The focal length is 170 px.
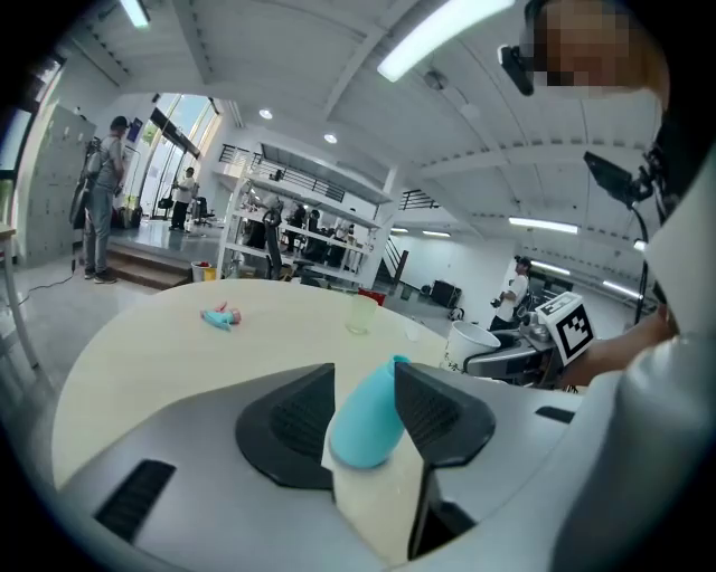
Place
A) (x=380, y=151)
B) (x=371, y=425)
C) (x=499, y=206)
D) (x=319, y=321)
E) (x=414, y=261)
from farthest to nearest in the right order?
1. (x=414, y=261)
2. (x=499, y=206)
3. (x=380, y=151)
4. (x=319, y=321)
5. (x=371, y=425)

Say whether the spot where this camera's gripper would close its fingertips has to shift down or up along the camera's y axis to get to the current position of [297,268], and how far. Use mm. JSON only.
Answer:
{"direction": "up", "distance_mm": 231}

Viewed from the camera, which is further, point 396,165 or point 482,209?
point 482,209

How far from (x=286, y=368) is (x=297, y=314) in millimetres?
228

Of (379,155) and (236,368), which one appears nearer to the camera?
(236,368)

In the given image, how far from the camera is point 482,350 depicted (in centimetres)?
18.5

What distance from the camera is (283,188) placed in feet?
5.367

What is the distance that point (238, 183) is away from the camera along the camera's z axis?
137.6 cm

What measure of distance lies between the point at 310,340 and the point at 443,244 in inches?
239.57

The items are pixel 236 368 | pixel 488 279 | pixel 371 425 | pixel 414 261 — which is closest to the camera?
pixel 371 425

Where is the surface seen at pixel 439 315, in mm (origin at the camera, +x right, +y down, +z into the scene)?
(2257, 931, 4650)

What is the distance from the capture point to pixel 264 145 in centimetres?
144.8

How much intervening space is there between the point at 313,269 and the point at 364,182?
4.282 ft

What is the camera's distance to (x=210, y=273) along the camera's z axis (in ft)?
5.437

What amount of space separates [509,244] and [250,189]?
5.944 meters

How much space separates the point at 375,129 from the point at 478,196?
7.761 feet

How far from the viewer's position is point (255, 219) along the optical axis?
63.64 inches

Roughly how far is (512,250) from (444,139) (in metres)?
3.710

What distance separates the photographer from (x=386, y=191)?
8.962ft

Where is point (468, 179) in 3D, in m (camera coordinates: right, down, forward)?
(1.921, -1.902, 2.471)

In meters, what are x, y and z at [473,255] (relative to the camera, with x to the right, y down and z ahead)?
(3.427, -0.883, 4.597)

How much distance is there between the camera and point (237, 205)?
1.487m

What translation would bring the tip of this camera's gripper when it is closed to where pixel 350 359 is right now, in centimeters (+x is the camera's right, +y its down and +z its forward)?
(-3.4, 11.8, 25.3)

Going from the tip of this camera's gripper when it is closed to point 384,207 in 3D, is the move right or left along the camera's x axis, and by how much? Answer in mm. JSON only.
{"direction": "right", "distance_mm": 357}

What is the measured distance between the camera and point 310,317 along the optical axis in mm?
489

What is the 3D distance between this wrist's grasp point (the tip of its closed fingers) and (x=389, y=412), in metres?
0.076
